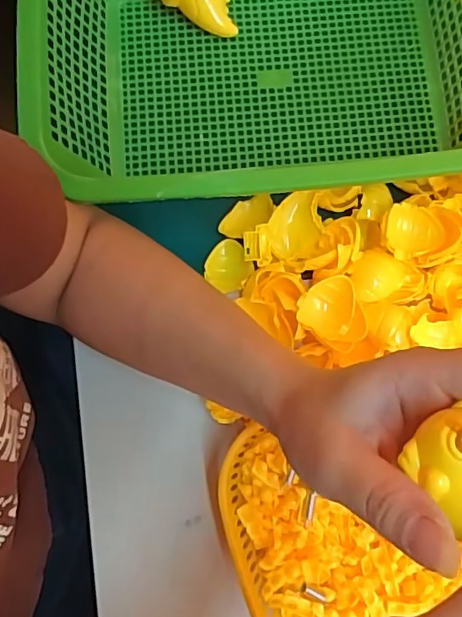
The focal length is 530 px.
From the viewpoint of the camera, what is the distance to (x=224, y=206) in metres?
0.421

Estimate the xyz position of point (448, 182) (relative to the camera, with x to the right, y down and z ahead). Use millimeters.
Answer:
(174, -100, 391)

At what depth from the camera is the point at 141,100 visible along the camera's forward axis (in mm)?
450

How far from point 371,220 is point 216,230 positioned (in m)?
0.122

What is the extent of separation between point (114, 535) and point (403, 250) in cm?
30.7

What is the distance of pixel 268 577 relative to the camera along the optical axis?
0.343 meters

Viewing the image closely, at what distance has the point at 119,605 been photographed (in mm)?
406

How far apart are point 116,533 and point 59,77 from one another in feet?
1.117

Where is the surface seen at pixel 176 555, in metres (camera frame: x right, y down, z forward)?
(-0.036, 0.185, 0.416)

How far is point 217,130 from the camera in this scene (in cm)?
44.6

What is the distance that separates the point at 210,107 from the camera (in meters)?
0.445

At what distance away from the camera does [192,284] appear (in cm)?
32.8

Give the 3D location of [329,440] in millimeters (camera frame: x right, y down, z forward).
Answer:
(40, 50, 201)

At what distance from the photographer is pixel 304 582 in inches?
13.53

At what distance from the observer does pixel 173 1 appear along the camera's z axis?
0.427 meters
